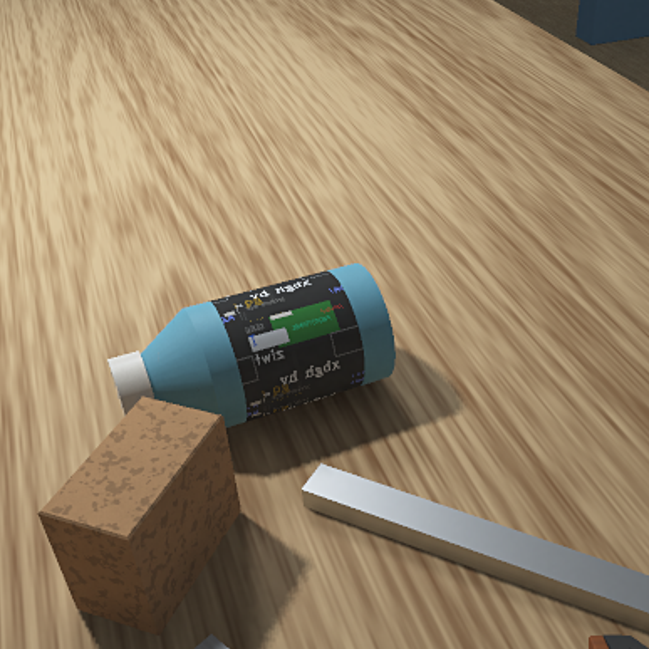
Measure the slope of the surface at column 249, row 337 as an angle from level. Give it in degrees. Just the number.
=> 37
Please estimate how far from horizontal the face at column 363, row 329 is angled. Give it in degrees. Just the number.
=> 58
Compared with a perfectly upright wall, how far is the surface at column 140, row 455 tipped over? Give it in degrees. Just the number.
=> 90
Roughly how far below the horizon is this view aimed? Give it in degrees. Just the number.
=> 36
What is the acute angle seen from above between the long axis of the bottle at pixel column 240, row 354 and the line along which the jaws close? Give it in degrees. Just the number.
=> 27
